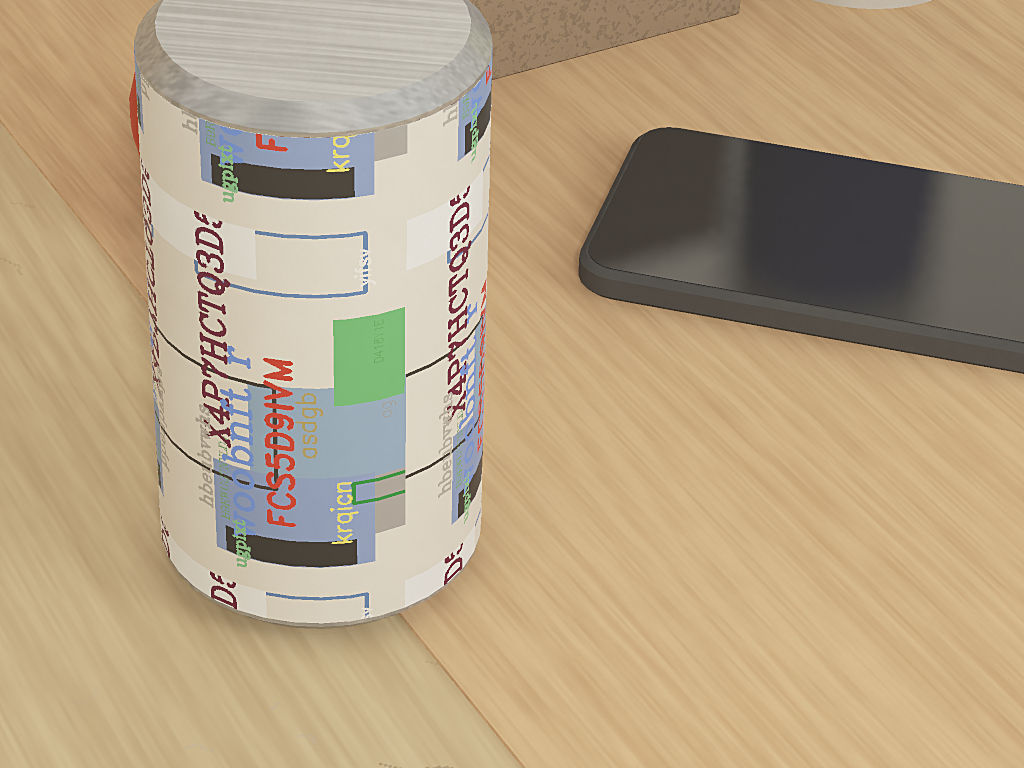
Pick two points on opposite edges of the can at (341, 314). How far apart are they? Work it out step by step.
Physical span ≈ 6.4 cm
Edges: (149, 314), (485, 314)
Span in the image = 485 - 149 = 336 px
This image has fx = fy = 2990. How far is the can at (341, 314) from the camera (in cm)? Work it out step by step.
Distance from the camera = focal length * physical span / span in the image = 2990 * 6.4 / 336 = 57.0 cm
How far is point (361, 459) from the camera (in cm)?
56.9
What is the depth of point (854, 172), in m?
0.727
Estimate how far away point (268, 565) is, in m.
0.584
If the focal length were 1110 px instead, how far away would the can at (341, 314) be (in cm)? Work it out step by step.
Distance from the camera = focal length * physical span / span in the image = 1110 * 6.4 / 336 = 21.1 cm
